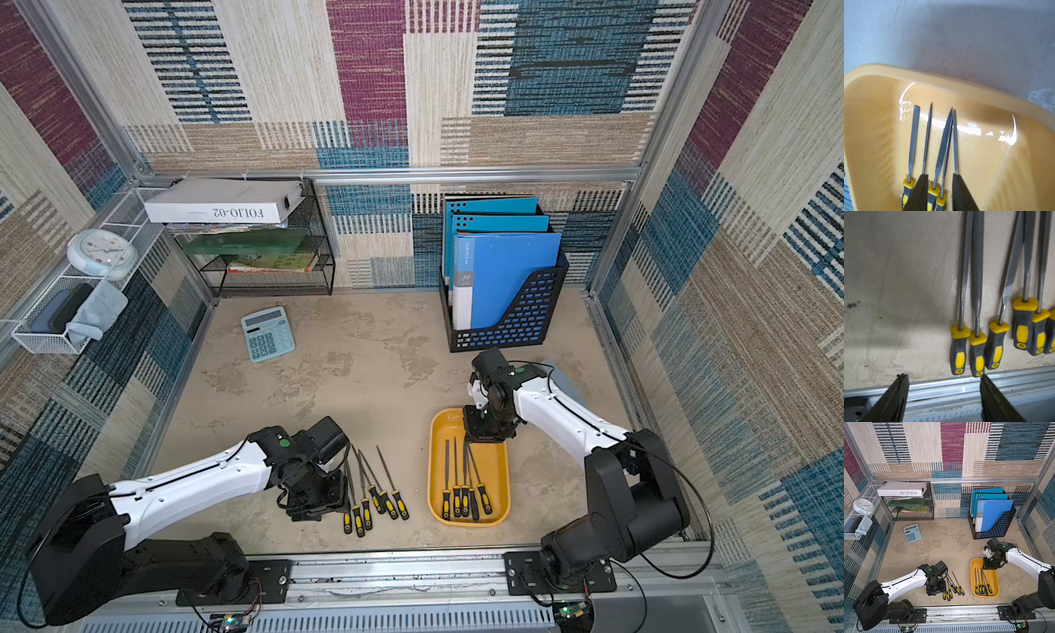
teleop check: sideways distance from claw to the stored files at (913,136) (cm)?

left by 3.5

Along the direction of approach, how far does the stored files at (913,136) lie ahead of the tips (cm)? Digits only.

6.7

